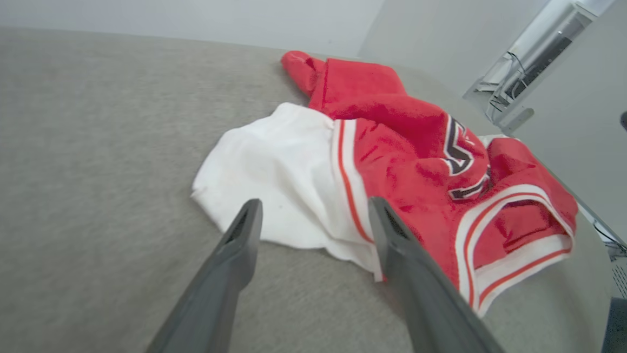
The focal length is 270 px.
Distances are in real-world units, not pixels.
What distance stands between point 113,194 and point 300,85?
0.624ft

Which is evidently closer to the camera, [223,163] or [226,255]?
[226,255]

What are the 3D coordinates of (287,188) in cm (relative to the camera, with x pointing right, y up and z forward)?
(-1.7, -0.8, 17.6)

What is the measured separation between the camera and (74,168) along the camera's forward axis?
14.4 cm

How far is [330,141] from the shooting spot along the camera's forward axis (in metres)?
0.211

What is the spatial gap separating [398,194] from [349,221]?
0.042 meters

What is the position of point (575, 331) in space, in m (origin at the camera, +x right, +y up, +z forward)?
(0.249, -0.148, 0.241)

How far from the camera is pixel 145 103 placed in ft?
0.628

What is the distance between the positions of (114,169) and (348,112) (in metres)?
0.174

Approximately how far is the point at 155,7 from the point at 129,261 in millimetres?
373

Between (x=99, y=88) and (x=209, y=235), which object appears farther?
(x=99, y=88)

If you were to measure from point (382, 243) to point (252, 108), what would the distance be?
179 mm

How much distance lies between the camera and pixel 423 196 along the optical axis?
0.194 metres

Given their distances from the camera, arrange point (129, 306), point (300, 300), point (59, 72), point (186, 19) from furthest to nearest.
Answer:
point (186, 19), point (59, 72), point (300, 300), point (129, 306)

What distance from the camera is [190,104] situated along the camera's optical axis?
0.206 m

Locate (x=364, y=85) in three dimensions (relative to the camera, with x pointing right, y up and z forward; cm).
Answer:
(4.8, 8.8, 25.2)

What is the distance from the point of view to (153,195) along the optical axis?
15.1cm

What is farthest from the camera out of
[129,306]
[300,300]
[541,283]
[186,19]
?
[186,19]

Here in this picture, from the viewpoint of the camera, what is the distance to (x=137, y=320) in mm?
116

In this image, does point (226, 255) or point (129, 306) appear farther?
point (129, 306)

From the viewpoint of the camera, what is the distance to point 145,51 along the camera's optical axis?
0.231 metres

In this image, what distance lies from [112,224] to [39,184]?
4.4 cm

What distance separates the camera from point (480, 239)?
19.8cm
